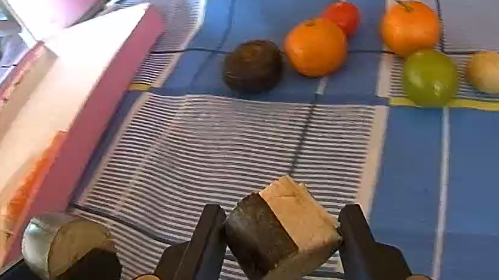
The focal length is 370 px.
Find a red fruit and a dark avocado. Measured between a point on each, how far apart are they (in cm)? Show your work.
Red fruit: pixel (342, 17), depth ≈ 24.9 cm
Dark avocado: pixel (252, 66), depth ≈ 23.4 cm
Offset across the image ≈ 7.1 cm
Depth offset = 24.9 - 23.4 = 1.5 cm
Distance = √(offset across the image² + depth offset²) = √(7.1² + 1.5²) = 7.3 cm
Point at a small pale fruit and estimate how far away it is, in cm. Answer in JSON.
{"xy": [489, 72], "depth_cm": 17.9}
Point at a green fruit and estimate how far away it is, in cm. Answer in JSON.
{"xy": [430, 78], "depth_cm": 18.4}
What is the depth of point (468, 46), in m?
0.220
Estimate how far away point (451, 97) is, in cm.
18.5
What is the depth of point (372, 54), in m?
0.243
